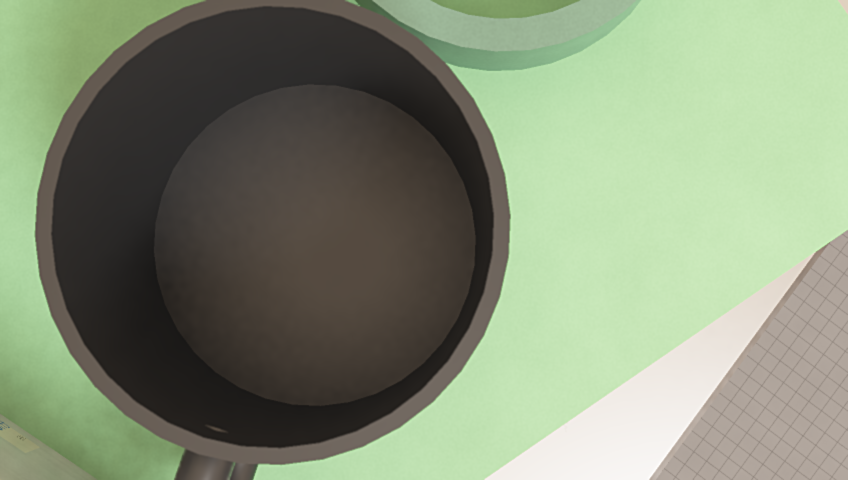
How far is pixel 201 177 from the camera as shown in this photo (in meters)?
0.288

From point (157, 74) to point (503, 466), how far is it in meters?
0.130

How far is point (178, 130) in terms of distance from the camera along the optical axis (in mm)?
271

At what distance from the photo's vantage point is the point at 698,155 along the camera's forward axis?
0.292 metres

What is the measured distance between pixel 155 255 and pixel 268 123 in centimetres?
4.3

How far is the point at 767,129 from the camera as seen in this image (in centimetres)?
29.3

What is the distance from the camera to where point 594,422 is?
29.1 centimetres

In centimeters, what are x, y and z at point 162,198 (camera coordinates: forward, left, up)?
(28.8, 6.5, 1.0)

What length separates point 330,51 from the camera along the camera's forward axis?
0.808 ft

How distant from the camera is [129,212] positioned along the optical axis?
0.262 m

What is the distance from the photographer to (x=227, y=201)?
0.288 metres

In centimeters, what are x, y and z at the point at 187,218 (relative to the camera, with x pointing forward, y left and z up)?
(28.8, 5.9, 0.5)

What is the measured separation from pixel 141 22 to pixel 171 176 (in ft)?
0.134

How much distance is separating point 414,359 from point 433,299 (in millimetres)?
16

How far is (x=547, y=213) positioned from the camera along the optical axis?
29.2cm

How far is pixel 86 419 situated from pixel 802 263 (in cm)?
18.4

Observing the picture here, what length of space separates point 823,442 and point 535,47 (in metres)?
0.764

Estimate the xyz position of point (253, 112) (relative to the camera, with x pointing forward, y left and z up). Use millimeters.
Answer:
(289, 43, 32)
